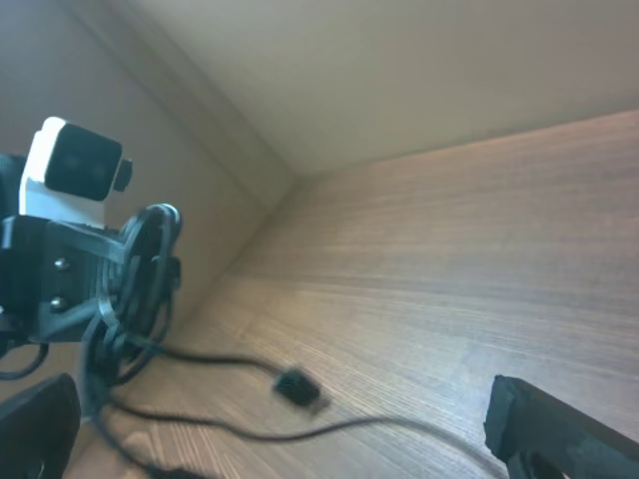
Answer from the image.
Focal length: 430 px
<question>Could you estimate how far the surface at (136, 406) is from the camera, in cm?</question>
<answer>Looks like 73 cm.</answer>
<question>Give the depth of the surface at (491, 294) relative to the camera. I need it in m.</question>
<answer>Approximately 0.40 m.</answer>
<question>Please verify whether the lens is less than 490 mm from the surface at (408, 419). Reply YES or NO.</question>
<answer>YES</answer>
